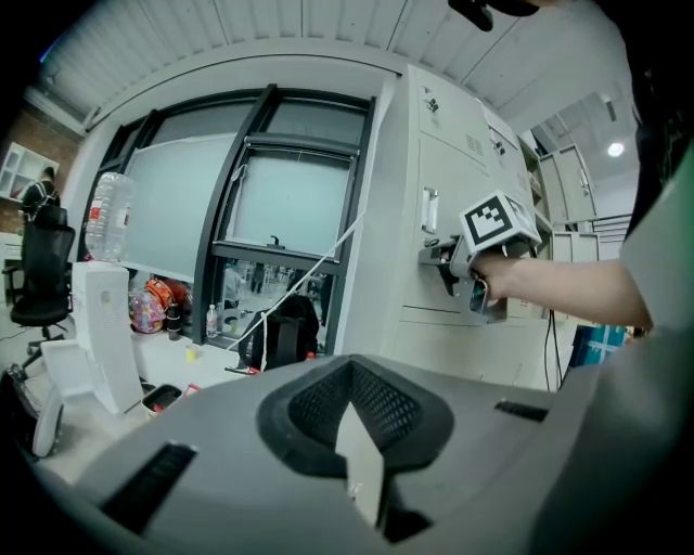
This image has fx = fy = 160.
Now find how far the surface at (429, 341) is from the surface at (344, 203). Say it as you would aloud. -> ninety-eight centimetres
Please report the distance between the lens and the surface at (259, 182). Say it as you would aloud. -> ninety-nine centimetres
Would the surface at (364, 213) be more than 200 centimetres from the camera in this shot? -> no
Distance of the surface at (429, 341) from the lens? Say it as you would aloud. -> thirty-three centimetres
From the camera's point of view, which is nearer: the surface at (412, 270) or the surface at (368, 374)? -> the surface at (368, 374)
From the surface at (412, 270), how far is the surface at (244, 190)? Say it as you would aloud. -> one hundred twenty-three centimetres
